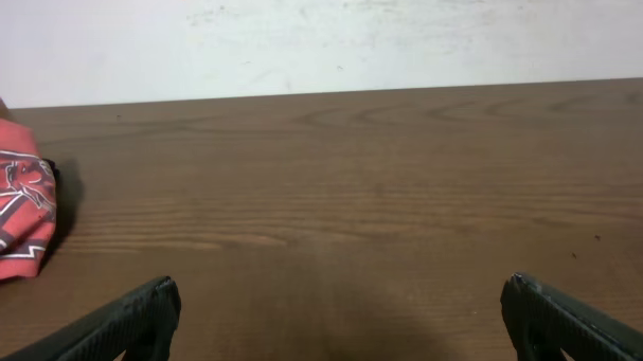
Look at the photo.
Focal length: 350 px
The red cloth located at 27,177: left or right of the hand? left
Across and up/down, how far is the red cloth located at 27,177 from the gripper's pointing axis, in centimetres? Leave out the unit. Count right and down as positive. -30.0, 7.6
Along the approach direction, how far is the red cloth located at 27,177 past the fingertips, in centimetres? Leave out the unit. 21.7
